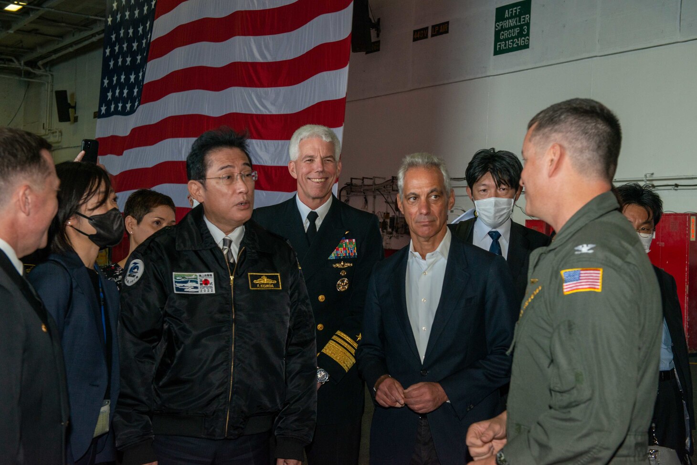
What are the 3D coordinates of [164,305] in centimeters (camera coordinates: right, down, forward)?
(-65, 26, 201)

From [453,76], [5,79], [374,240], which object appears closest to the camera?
[374,240]

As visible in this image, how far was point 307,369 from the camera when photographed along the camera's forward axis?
7.27 ft

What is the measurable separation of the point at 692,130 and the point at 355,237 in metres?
6.91

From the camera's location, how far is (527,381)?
141cm

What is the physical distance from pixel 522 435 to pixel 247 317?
1063mm

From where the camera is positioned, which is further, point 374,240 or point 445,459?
point 374,240

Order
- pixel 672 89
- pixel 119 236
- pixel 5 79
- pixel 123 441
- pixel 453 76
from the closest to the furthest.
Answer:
pixel 123 441, pixel 119 236, pixel 672 89, pixel 453 76, pixel 5 79

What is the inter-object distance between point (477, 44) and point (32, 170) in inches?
387

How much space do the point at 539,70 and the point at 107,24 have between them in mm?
6668

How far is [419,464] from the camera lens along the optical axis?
2.12 meters

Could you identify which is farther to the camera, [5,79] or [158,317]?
[5,79]

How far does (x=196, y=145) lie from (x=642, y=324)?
1737mm

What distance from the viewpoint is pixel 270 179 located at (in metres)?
5.24

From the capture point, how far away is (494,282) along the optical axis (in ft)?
7.21

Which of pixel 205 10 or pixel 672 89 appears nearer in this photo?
pixel 205 10

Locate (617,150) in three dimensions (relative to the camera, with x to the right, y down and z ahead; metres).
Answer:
(0.66, -0.20, 1.39)

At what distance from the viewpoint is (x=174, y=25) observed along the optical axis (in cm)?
664

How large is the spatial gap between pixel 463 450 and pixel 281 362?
74 centimetres

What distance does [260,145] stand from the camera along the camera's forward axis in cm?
541

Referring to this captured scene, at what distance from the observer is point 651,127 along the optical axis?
8.02m

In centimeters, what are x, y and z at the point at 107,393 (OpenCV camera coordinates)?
(-88, 59, 207)

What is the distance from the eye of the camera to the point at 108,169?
7496 mm
